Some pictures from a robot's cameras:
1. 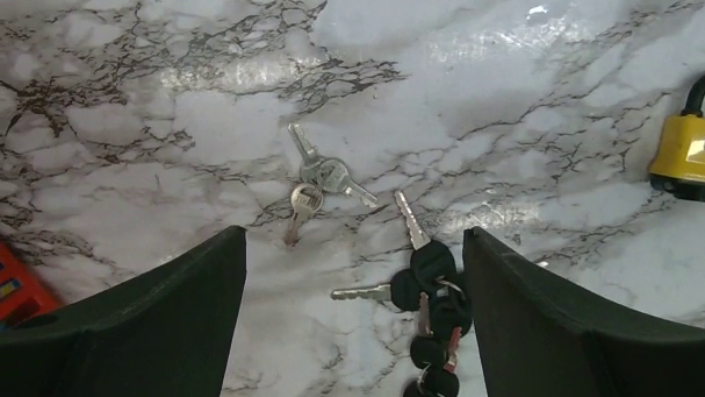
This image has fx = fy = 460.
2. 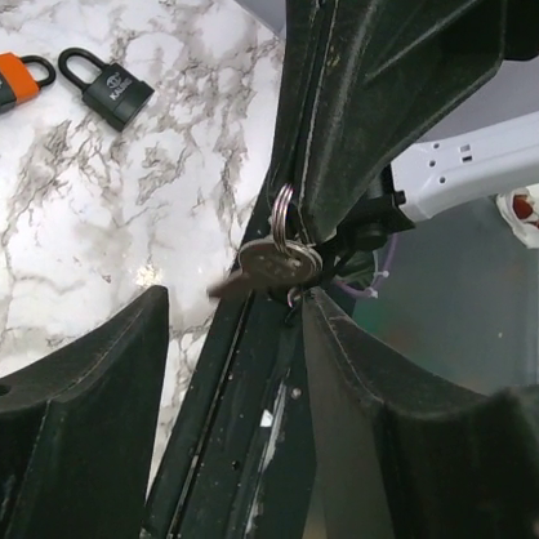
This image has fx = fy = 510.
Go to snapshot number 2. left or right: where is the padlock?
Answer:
left
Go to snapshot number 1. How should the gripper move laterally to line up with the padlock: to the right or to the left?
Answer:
right
